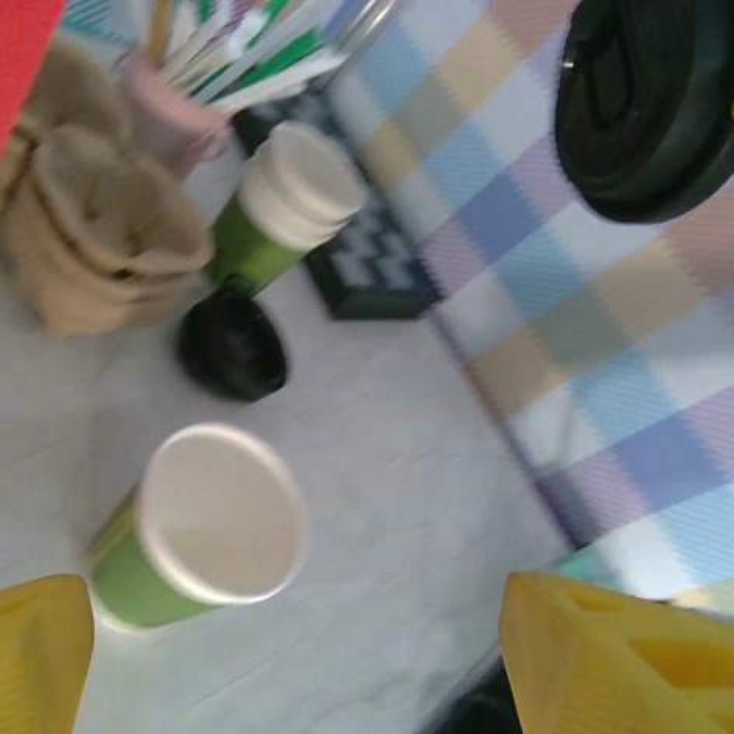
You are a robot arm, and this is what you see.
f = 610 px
<question>With depth measured from the camera, does `depth(the lid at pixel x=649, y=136) < depth(the lidless green cup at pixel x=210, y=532)` hold?
[a] yes [b] no</question>
<answer>a</answer>
<question>Panning which way, left or right, would carry the lidless green cup out of view before it ever reaches the centre?
[a] right [b] left</question>
<answer>a</answer>
<question>Towing the lid and the lidless green cup away from the lens together, is the lidless green cup the trailing one?
[a] yes [b] no</question>
<answer>b</answer>
<question>Which way, left or right, should a helper shove the lid, as seen by the camera, so the gap between it and the gripper grows?
[a] left [b] right</question>
<answer>b</answer>
<question>To drag a cursor across this photo from the lidless green cup to the lid, which way would you move the mouse, left or right?
[a] left [b] right</question>
<answer>b</answer>
